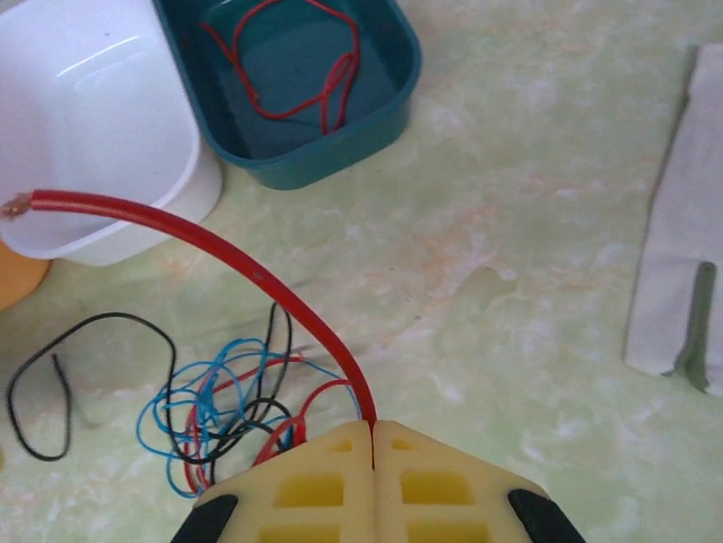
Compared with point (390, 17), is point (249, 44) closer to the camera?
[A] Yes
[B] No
B
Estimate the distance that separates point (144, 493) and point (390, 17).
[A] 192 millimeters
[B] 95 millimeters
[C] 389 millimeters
C
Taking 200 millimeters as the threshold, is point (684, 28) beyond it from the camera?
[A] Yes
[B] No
A
